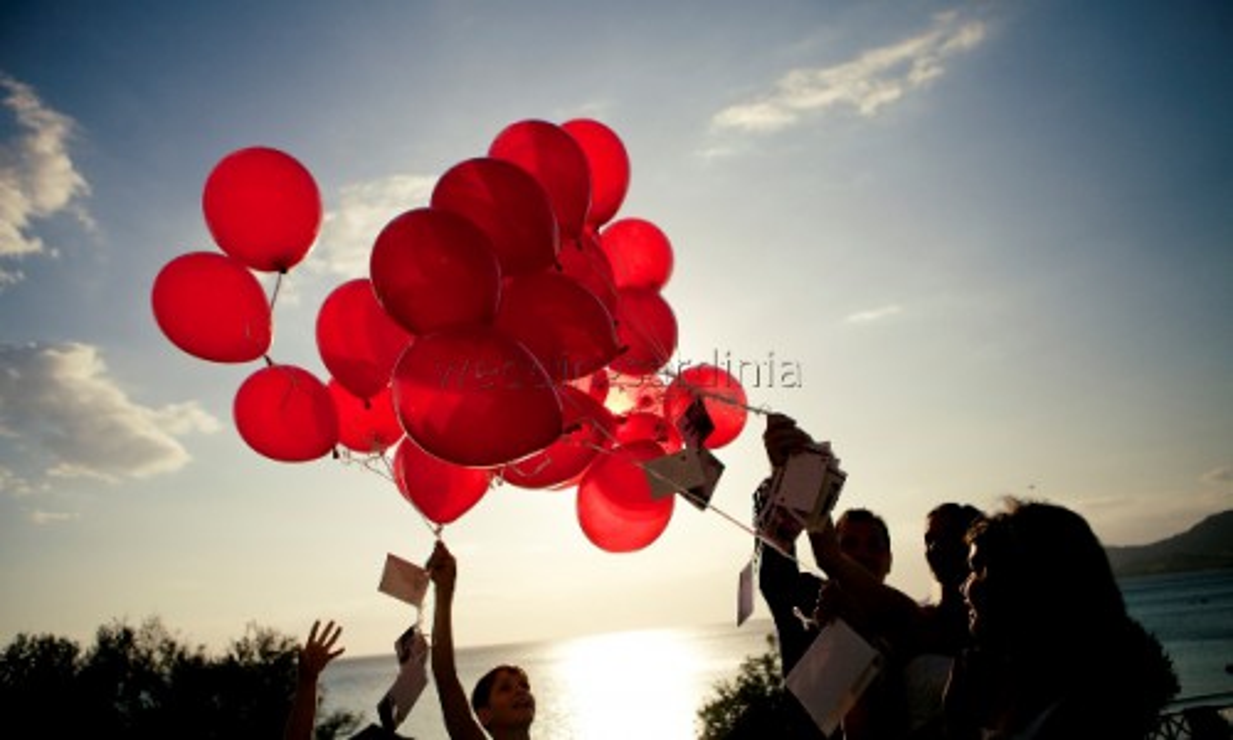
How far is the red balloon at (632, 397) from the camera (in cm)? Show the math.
Edges: (606, 394), (664, 396)
True span ≈ 25.1 cm
Apparent span = √((664 − 606)² + (396 − 394)²) = 58 px
Focal length ≈ 660 px
Distance from the camera = focal length × true span / apparent span = 660 × 25.1 / 58 = 285.6 cm
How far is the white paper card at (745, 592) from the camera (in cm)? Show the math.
Edges: (746, 562), (744, 623)
True span ≈ 15.9 cm
Apparent span = √((746 − 744)² + (623 − 562)²) = 61 px
Distance from the camera = focal length × true span / apparent span = 660 × 15.9 / 61 = 172.0 cm
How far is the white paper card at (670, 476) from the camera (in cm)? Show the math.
Edges: (647, 482), (701, 463)
True span ≈ 15.9 cm
Apparent span = √((701 − 647)² + (482 − 463)²) = 57 px
Distance from the camera = focal length × true span / apparent span = 660 × 15.9 / 57 = 184.1 cm
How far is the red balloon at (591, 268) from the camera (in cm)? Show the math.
Edges: (572, 238), (614, 315)
True span ≈ 35.5 cm
Apparent span = √((614 − 572)² + (315 − 238)²) = 88 px
Distance from the camera = focal length × true span / apparent span = 660 × 35.5 / 88 = 266.2 cm
